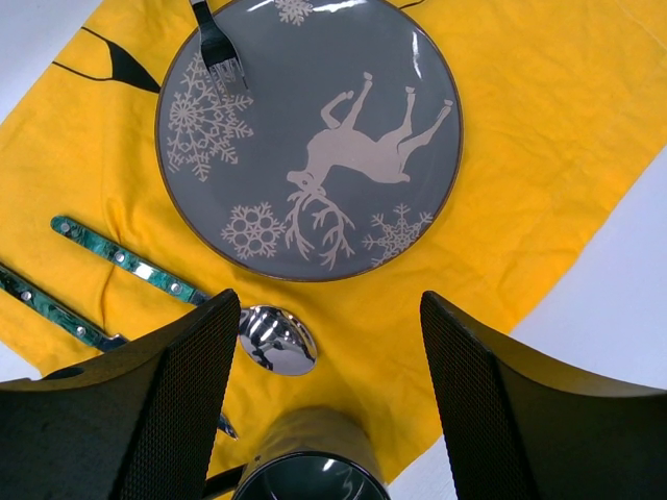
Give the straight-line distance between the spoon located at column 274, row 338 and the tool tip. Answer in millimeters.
Close to 135 millimeters.
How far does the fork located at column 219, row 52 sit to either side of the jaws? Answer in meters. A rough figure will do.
That's 0.08 meters left.
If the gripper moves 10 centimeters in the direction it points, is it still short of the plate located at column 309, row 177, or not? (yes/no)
Yes.
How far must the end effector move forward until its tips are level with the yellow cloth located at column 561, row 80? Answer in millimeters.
That'd be 212 millimeters.
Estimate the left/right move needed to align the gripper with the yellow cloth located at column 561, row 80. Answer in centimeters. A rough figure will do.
About 17 centimeters right.
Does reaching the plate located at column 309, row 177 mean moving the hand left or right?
Left, as far as I can tell.
